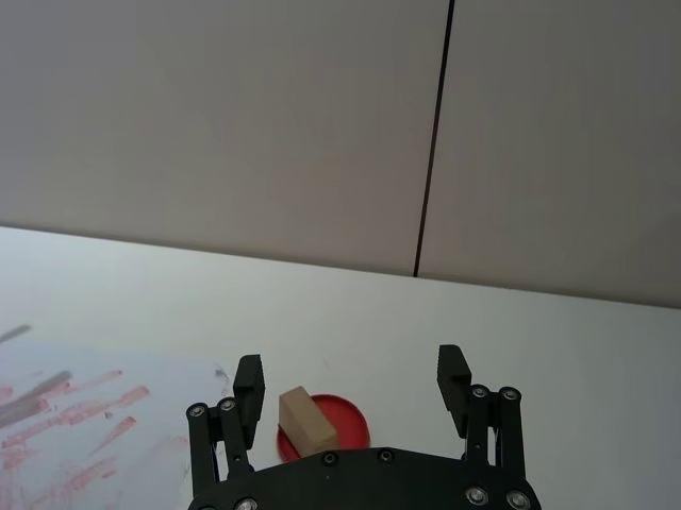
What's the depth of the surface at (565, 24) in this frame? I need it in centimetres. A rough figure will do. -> About 30 centimetres.
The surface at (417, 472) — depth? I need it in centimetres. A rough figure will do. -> About 10 centimetres.
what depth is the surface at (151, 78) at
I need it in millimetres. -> About 407 millimetres.
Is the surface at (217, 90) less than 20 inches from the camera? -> Yes.
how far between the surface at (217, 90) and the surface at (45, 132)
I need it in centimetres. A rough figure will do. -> About 23 centimetres.
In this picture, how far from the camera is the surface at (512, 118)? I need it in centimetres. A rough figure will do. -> About 35 centimetres.
